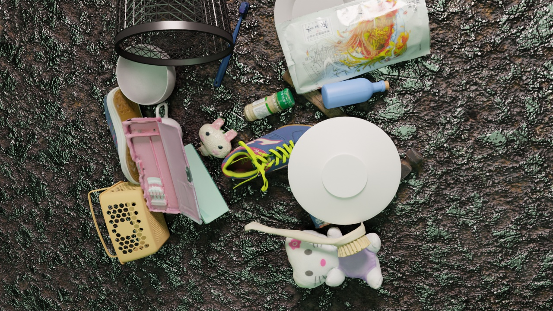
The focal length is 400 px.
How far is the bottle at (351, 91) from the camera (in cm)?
78.3
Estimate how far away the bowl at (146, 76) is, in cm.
89.4
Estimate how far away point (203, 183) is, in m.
0.920
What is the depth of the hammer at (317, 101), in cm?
82.8
